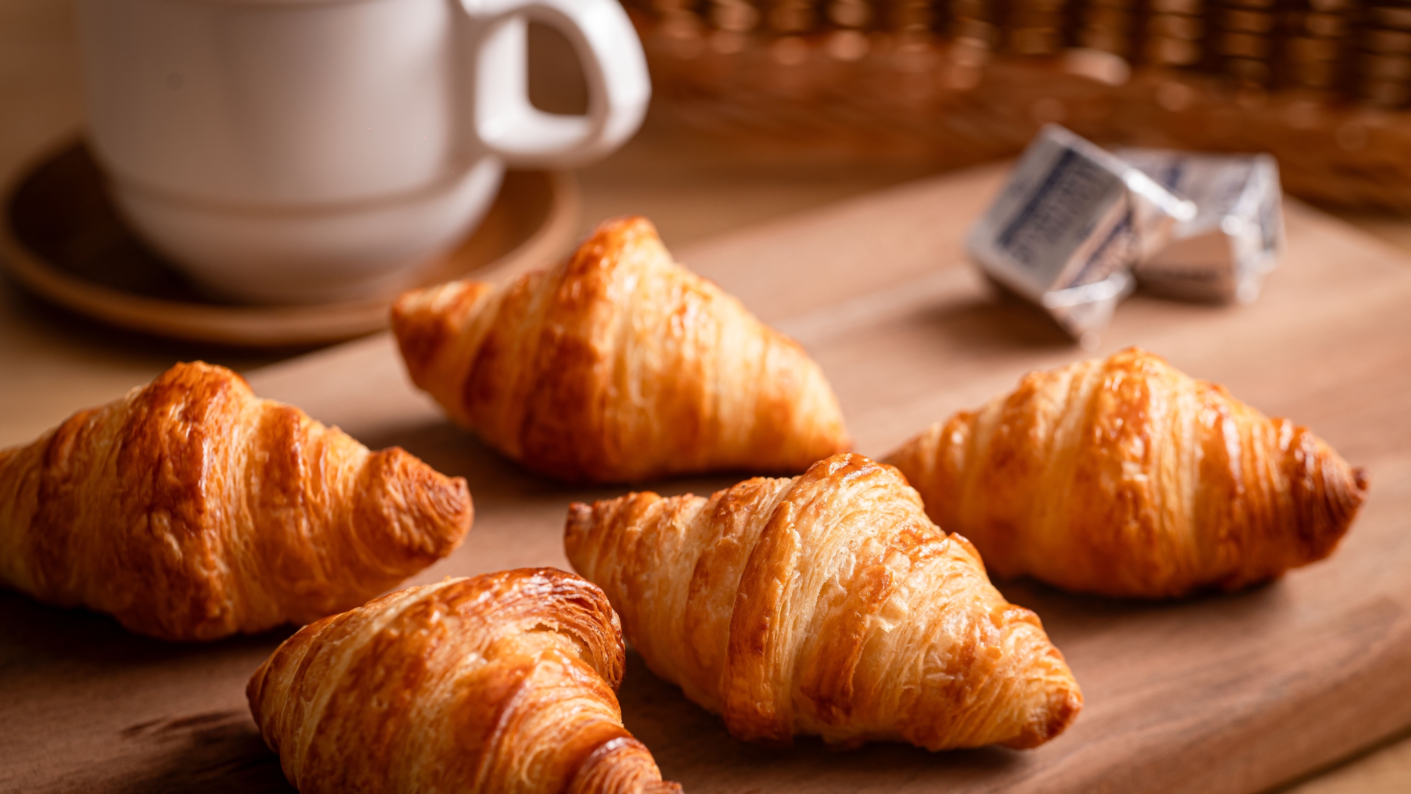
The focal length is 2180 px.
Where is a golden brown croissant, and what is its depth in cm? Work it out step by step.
Pixel: (823, 610)
Endpoints: (569, 530), (1081, 695)
Span in pixels = √((1081 - 569)² + (695 - 530)²) = 538 px
Physical span ≈ 9.5 cm
Distance = focal length · physical span / span in pixels = 2180 · 9.5 / 538 = 38.5 cm
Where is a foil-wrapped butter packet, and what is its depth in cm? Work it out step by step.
Pixel: (1074, 229)
Endpoints: (995, 280), (1153, 181)
Span in pixels = √((1153 - 995)² + (280 - 181)²) = 186 px
Physical span ≈ 4.4 cm
Distance = focal length · physical span / span in pixels = 2180 · 4.4 / 186 = 51.6 cm
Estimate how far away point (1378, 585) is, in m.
0.431
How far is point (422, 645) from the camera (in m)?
0.363
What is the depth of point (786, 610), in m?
0.380
